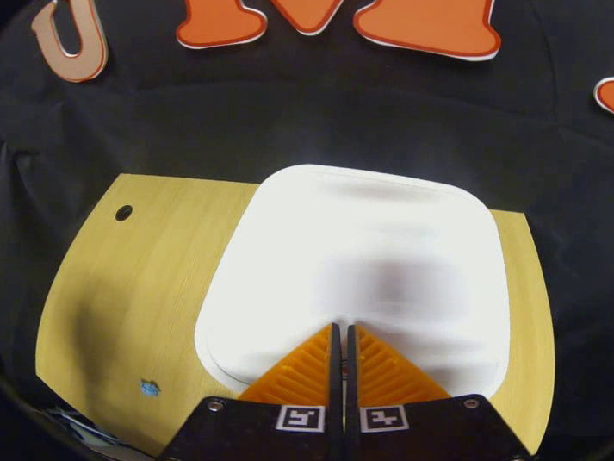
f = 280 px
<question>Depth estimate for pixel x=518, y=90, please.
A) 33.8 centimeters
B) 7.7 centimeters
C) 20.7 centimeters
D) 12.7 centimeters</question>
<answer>C</answer>
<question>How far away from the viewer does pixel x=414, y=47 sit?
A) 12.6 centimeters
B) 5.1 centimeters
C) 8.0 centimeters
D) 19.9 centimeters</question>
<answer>D</answer>
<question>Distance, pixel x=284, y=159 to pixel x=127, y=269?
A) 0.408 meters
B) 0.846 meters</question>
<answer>A</answer>
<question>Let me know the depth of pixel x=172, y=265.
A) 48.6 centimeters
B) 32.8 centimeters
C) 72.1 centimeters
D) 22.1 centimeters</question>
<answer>A</answer>
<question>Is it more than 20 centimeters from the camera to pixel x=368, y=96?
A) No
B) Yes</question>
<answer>B</answer>
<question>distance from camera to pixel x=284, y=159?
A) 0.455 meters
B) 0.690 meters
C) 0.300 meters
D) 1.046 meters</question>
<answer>A</answer>
